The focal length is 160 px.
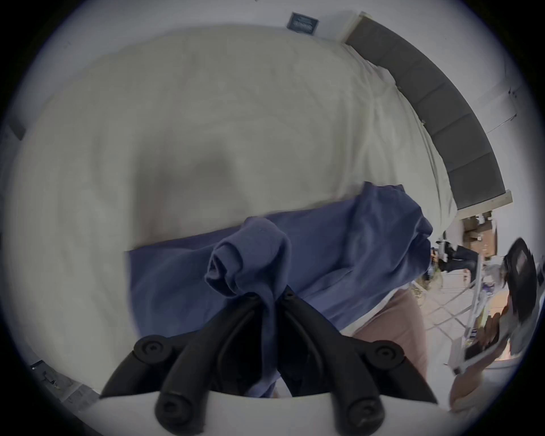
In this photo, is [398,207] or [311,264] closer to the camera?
[311,264]

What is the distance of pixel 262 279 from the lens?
0.297ft

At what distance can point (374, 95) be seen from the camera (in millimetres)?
329

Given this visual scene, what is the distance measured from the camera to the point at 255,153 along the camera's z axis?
0.183 m

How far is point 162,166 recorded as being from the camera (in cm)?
14.6

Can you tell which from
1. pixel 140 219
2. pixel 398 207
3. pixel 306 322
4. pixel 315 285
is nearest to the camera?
pixel 306 322

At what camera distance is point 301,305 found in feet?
0.255

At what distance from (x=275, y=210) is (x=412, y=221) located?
21.8 centimetres

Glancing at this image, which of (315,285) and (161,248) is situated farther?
(315,285)

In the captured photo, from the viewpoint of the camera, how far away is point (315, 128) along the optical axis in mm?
224

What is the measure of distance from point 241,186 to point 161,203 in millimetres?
90

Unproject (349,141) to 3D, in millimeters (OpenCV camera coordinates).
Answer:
(134, -134, 241)

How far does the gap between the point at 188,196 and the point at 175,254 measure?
6.0 centimetres

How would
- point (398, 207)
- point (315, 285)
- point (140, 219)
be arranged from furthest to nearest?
point (398, 207) > point (315, 285) > point (140, 219)

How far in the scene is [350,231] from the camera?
194 mm

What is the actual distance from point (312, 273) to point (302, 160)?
0.469 feet

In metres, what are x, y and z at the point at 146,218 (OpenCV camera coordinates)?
(-0.130, 0.000, 0.132)

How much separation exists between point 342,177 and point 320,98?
17.4 cm

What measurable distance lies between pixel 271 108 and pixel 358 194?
0.597ft

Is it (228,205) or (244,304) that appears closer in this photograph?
(244,304)

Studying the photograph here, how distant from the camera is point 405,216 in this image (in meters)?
0.198

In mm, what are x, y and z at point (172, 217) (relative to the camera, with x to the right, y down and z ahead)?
(-101, -1, 142)

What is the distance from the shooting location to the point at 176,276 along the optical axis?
0.128 m
